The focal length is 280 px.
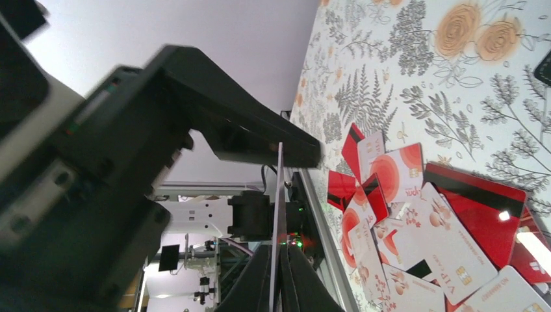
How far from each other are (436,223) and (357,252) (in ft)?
0.458

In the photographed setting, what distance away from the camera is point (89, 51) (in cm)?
56.8

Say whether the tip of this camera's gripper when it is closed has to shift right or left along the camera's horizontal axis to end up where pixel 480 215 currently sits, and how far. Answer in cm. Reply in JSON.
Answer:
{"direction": "right", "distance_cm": 14.5}

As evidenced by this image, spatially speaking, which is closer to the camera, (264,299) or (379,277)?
(264,299)

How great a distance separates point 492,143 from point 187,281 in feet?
12.821

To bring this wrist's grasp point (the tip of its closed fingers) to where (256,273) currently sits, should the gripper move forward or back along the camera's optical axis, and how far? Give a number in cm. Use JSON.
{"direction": "back", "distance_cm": 2.5}

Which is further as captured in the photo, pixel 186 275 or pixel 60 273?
pixel 186 275

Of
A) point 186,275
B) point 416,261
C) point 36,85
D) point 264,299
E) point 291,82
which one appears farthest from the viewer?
point 186,275

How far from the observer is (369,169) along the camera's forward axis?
0.340m

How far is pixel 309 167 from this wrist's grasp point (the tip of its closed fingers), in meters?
0.045

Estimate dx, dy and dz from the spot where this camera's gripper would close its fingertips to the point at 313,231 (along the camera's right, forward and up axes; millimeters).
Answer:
(62, 391, -94)

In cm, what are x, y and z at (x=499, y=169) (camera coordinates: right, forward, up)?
(15.5, 19.2, -0.8)

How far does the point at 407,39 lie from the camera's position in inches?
11.23

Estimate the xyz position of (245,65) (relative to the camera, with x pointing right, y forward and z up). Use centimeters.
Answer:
(-7.1, 64.5, 21.4)

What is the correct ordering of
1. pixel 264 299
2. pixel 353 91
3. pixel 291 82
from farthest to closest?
pixel 291 82
pixel 353 91
pixel 264 299

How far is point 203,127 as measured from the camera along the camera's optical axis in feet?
0.484

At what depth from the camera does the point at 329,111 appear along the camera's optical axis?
0.465 metres

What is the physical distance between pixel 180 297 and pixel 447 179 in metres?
3.905

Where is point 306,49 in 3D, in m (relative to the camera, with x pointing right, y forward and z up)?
(0.068, 0.636, 0.250)

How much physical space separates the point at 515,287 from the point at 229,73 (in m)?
0.610

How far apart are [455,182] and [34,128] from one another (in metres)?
0.264

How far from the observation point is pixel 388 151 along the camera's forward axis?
1.017 ft

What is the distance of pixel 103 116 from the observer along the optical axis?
109 mm

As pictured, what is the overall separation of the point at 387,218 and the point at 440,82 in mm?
148

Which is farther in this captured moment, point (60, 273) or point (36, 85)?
point (60, 273)

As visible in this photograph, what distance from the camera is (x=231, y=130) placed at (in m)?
0.155

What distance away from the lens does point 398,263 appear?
28.2cm
